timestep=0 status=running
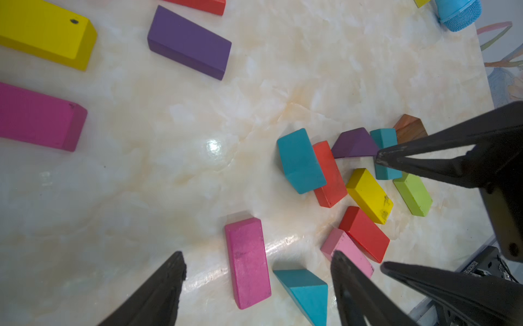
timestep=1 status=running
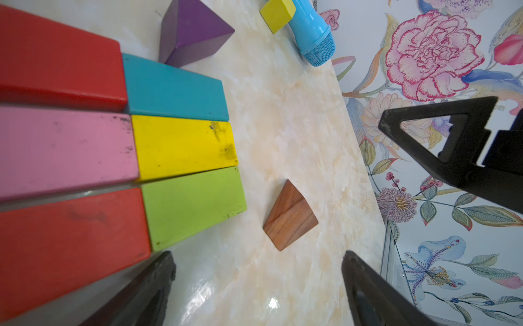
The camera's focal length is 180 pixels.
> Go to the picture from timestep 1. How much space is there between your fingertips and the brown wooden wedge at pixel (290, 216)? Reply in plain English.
Looks like 6.4 cm.
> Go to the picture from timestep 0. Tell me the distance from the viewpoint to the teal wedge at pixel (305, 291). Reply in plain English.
Estimated at 14.8 cm.
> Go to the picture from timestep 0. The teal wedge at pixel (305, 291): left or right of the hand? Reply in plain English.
Right, that's it.
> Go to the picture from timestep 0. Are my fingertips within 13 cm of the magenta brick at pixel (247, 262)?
yes
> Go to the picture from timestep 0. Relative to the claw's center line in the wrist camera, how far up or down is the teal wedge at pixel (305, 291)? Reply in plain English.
Looks like 6.8 cm down.
